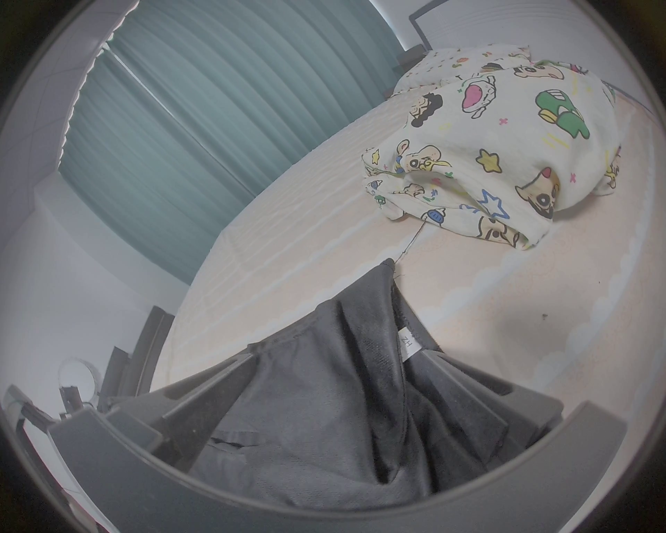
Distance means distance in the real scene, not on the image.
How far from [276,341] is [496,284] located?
208 mm

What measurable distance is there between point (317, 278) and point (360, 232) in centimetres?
8.1

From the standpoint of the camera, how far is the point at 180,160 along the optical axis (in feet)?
3.625

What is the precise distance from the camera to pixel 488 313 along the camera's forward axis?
0.098 m

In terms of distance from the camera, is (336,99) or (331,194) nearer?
(331,194)

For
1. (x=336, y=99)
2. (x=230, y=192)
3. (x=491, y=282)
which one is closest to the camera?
(x=491, y=282)

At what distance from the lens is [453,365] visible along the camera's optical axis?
0.218 feet

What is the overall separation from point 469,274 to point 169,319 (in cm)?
258.4

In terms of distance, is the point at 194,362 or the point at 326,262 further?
the point at 194,362

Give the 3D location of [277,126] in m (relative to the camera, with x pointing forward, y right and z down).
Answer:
(1.116, -0.418, -1.057)

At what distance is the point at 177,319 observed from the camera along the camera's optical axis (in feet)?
2.228

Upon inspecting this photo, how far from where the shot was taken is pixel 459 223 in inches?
5.38

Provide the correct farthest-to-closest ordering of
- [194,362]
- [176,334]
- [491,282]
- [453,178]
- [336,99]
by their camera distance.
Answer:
1. [336,99]
2. [176,334]
3. [194,362]
4. [453,178]
5. [491,282]

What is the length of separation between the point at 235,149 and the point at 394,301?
1.621 meters

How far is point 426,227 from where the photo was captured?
17.0 centimetres

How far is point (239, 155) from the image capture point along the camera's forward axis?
120.5cm

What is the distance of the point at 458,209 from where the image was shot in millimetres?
137

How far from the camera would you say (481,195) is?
0.109 m

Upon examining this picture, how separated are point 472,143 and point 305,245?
0.845ft

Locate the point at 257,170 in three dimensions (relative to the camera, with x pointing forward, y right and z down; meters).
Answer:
(1.312, -0.622, -0.790)

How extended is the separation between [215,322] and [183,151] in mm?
1632

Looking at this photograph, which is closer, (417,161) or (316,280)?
(417,161)

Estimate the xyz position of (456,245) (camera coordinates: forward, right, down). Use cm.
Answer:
(14.0, 11.0, -1.9)
